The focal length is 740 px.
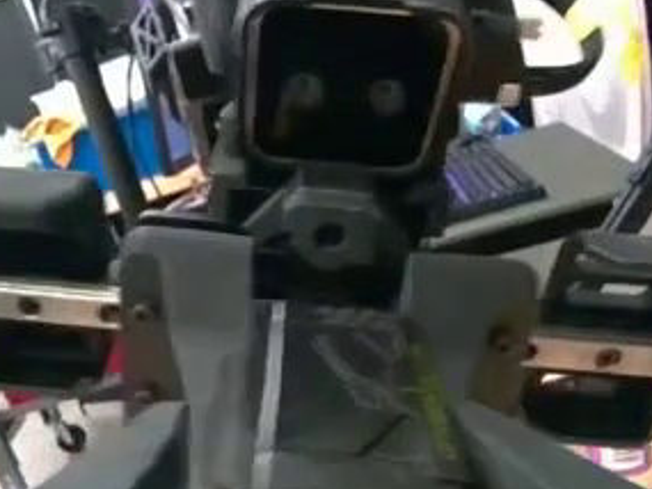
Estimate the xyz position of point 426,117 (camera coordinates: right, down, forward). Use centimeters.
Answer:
(2.2, -2.8, 17.5)

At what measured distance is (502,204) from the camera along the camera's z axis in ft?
3.673

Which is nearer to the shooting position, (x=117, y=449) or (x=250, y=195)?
(x=117, y=449)

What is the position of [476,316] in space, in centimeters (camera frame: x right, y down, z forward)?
(3.1, 1.5, 15.5)

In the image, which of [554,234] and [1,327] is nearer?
[1,327]

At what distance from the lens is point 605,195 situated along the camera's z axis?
1.038m

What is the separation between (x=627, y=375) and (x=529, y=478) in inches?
5.03

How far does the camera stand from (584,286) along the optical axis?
0.187 meters

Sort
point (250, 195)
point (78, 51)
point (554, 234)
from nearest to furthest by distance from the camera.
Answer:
point (250, 195) < point (554, 234) < point (78, 51)

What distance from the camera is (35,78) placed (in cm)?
247.1

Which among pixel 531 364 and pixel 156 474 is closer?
pixel 156 474

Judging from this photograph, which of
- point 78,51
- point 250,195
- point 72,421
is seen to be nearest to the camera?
point 250,195

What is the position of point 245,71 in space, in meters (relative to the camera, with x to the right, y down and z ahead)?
(-0.018, -0.038, 0.167)

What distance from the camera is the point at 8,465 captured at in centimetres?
230.8

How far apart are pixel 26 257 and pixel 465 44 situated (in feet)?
0.369

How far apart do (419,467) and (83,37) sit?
46.40 inches

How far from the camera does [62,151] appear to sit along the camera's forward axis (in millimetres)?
2166

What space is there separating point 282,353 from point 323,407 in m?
0.016

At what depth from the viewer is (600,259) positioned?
0.177 meters

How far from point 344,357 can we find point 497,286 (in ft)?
0.185

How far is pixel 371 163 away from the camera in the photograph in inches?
7.23

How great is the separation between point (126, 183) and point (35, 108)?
1.446m

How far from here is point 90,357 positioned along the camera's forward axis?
19.0 cm
